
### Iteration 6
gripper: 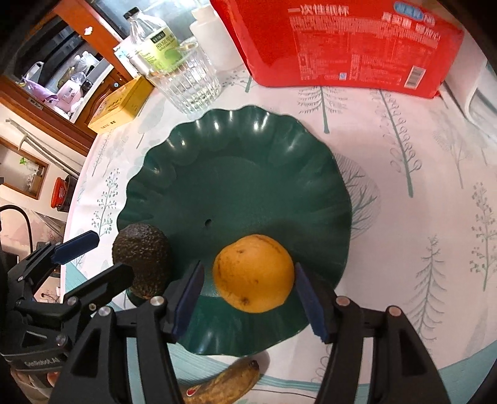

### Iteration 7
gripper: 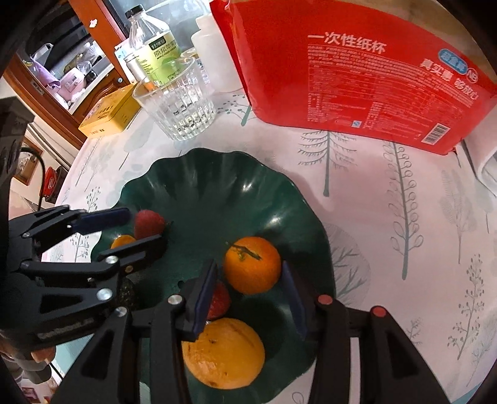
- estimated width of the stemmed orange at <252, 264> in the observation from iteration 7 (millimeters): 36
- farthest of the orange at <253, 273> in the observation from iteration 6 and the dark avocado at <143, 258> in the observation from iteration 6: dark avocado
